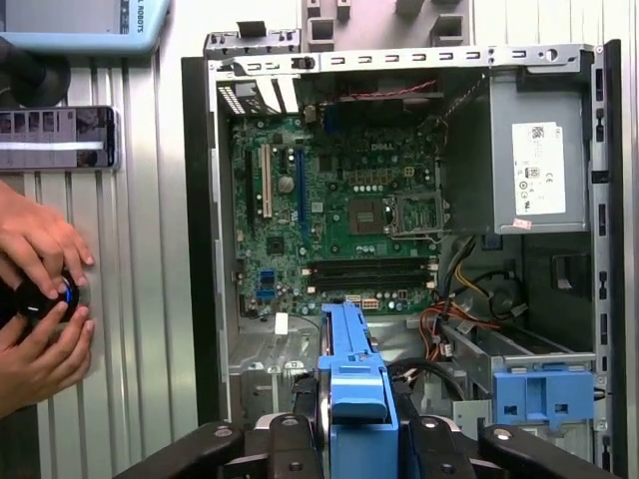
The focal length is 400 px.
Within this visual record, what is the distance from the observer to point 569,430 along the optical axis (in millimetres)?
335

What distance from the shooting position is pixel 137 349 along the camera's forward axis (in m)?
0.503

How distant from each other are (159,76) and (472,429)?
0.524 metres

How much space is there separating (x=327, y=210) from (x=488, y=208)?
0.192 meters

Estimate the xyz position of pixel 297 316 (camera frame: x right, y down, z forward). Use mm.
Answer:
(-27, 88, 483)

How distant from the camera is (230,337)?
416 mm

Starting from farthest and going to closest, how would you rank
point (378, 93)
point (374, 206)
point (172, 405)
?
point (172, 405) → point (374, 206) → point (378, 93)

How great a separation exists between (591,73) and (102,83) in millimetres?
532

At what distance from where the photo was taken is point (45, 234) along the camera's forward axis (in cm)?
45.3

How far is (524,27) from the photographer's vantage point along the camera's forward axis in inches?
19.11

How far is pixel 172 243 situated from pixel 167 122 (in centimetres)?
15.4

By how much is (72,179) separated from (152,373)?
10.57 inches

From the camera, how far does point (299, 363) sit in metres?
0.342

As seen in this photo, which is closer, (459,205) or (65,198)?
(459,205)

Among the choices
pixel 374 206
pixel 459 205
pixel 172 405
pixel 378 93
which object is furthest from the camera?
pixel 172 405

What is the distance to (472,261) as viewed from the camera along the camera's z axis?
1.595 feet

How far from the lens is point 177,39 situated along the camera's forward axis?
1.611 ft

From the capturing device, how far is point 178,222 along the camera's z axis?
0.498 meters

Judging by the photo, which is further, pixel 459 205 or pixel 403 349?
pixel 403 349

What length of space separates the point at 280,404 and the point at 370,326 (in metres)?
0.180

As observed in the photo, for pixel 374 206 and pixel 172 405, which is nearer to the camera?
pixel 374 206

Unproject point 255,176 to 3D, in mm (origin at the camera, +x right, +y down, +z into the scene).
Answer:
(-77, -82, 475)

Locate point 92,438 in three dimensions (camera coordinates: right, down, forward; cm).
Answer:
(-29.4, 25.1, 50.6)
